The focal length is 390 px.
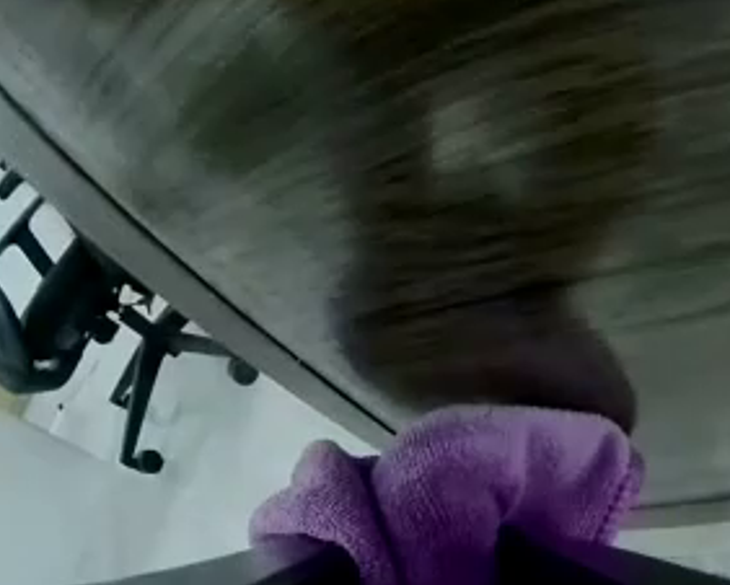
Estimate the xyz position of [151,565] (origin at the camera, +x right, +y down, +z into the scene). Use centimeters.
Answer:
(-49.6, 57.7, 71.3)

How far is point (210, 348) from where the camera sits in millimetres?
914

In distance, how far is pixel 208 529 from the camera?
67.7cm

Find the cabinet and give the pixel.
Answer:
(640, 68)

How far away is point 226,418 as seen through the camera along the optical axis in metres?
0.84

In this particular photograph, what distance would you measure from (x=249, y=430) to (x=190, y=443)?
0.21 meters

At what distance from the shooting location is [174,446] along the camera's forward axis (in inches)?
35.10

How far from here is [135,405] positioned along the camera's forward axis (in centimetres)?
90.0

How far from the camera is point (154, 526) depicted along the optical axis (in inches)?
30.60

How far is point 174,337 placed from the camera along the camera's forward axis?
3.226 ft

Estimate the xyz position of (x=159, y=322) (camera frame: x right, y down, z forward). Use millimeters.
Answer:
(-544, 69, 1006)

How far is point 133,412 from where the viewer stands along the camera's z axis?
2.921 feet

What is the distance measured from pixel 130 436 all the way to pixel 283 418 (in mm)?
442

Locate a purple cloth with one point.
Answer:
[446,534]

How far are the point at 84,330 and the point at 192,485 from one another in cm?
40.1

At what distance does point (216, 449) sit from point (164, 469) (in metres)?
0.21
